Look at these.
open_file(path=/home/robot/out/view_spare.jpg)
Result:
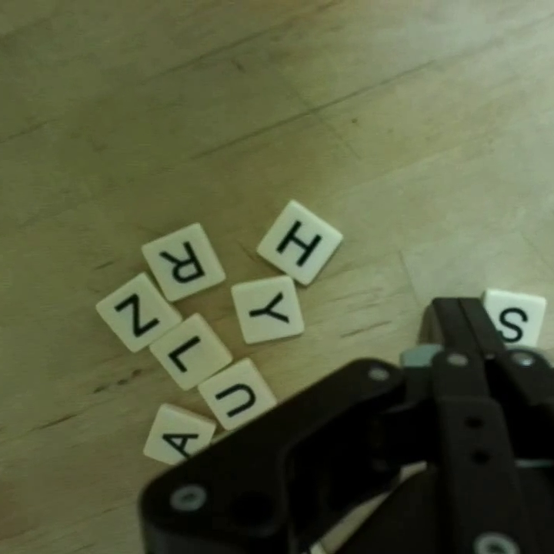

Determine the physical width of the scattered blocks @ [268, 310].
19 mm
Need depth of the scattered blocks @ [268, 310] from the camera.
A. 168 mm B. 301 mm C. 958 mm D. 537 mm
A
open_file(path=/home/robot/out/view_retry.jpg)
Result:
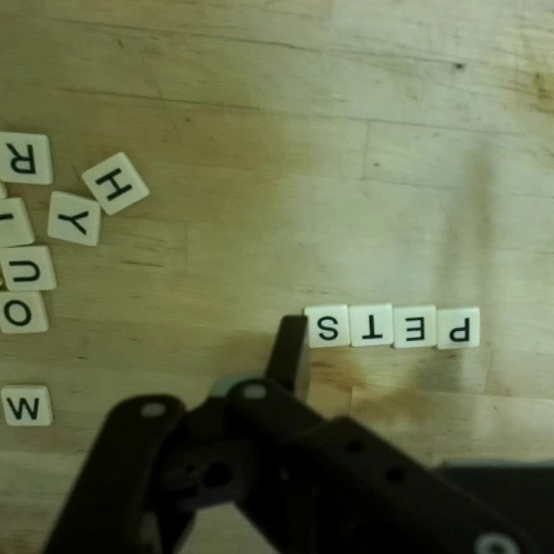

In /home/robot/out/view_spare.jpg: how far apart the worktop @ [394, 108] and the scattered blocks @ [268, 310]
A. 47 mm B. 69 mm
B
